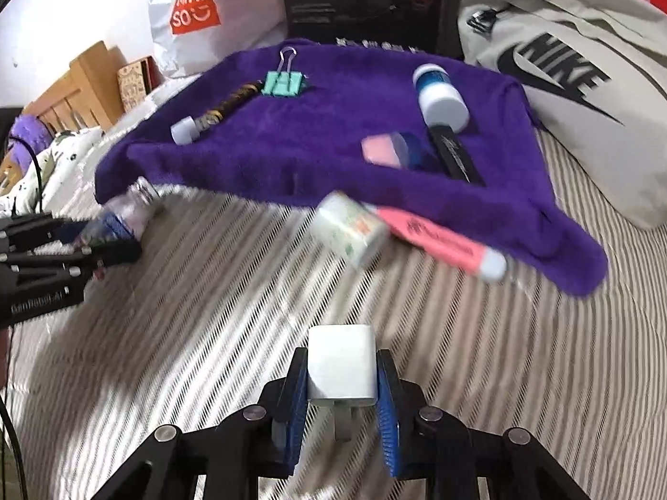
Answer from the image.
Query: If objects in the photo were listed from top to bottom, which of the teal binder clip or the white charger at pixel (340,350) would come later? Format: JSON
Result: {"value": "the white charger"}
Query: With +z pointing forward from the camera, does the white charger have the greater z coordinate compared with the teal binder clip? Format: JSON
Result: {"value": "no"}
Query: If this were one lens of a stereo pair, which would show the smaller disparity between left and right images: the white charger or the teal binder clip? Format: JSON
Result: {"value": "the teal binder clip"}
